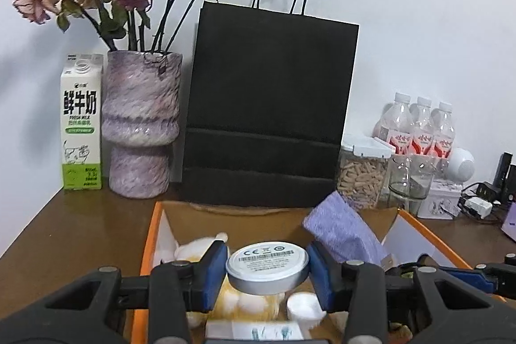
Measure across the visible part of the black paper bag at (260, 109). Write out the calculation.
Physical size ≈ 25.0 cm
Edge pixels: (189, 100), (344, 121)
Size in pixels = sqrt((344 - 189)^2 + (121 - 100)^2) = 156 px
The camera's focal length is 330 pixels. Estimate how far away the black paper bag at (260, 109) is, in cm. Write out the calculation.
Depth = focal length * physical size / size in pixels = 330 * 25.0 / 156 = 52.9 cm
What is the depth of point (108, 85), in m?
0.470
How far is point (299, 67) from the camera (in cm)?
50.7
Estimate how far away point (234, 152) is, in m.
0.530
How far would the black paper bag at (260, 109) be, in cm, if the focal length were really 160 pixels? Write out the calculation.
Depth = focal length * physical size / size in pixels = 160 * 25.0 / 156 = 25.6 cm
